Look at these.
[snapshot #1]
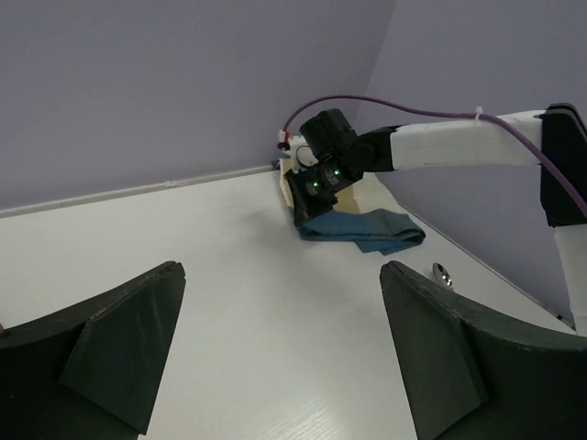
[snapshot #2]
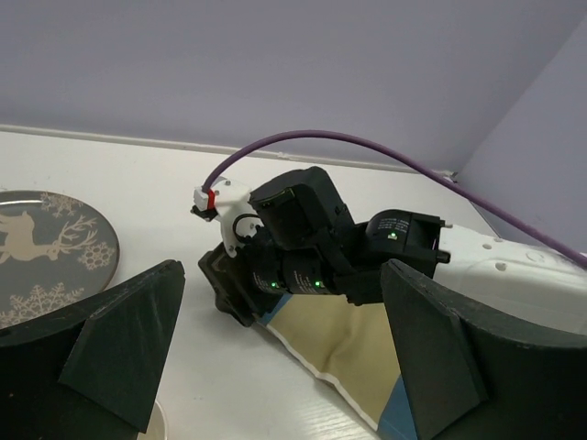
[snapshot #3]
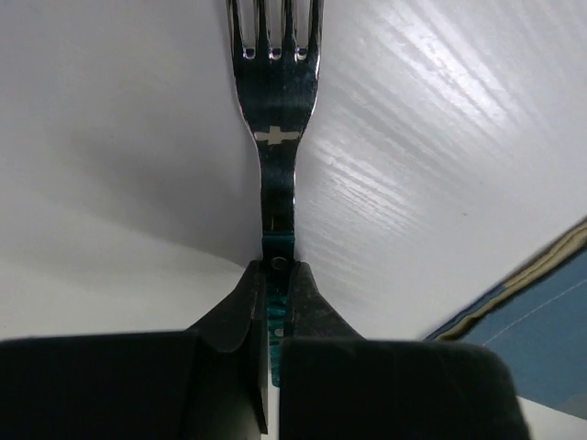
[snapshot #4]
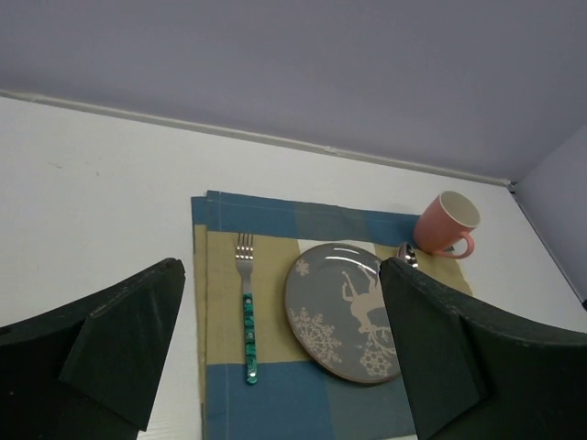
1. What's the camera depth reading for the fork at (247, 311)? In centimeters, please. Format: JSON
{"value_cm": 46.6}
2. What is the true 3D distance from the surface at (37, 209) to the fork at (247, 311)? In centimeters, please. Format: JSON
{"value_cm": 30.2}
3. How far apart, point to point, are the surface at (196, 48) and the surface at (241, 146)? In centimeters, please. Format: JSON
{"value_cm": 18.1}
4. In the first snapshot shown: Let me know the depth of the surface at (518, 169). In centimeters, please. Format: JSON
{"value_cm": 75.3}
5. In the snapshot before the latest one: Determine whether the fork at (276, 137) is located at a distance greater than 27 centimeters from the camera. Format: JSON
{"value": false}
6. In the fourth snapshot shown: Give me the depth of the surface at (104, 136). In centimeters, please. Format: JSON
{"value_cm": 58.1}
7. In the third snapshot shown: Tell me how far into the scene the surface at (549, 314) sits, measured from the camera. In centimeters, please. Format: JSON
{"value_cm": 19.4}
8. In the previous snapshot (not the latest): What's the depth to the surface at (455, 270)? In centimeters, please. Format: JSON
{"value_cm": 16.7}
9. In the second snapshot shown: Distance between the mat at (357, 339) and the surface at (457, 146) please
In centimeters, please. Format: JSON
{"value_cm": 68.2}
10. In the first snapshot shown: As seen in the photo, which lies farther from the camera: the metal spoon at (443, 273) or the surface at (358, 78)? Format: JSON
{"value": "surface at (358, 78)"}
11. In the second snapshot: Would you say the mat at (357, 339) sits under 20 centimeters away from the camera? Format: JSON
{"value": false}
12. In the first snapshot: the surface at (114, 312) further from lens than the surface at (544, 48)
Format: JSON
{"value": false}
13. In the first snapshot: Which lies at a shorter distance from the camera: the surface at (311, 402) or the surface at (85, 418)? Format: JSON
{"value": "surface at (85, 418)"}
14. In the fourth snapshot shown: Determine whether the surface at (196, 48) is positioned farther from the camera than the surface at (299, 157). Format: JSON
{"value": false}
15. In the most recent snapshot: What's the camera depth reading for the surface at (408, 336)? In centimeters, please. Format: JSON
{"value_cm": 11.8}
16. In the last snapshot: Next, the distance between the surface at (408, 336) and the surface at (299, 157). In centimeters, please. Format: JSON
{"value_cm": 62.2}
